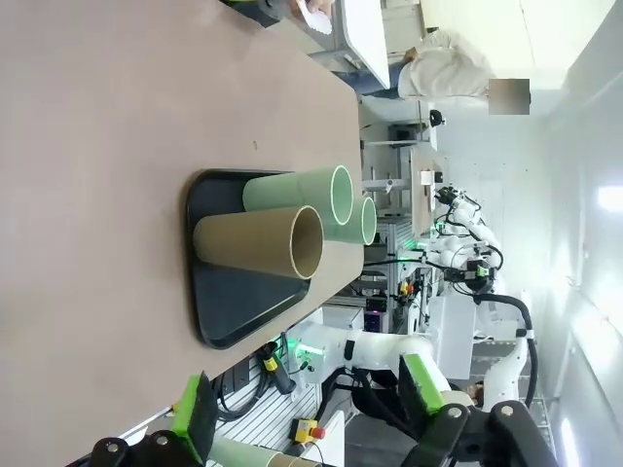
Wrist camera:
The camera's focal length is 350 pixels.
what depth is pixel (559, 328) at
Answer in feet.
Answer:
12.1
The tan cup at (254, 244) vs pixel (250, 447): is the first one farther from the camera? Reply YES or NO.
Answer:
NO
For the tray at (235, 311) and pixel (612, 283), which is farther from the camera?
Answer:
pixel (612, 283)
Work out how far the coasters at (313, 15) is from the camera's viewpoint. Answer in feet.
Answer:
2.0
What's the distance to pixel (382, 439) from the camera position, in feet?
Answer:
11.6
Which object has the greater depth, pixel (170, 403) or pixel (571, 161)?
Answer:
pixel (571, 161)
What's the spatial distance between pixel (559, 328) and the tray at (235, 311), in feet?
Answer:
15.5
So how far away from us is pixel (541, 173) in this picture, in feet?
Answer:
13.5
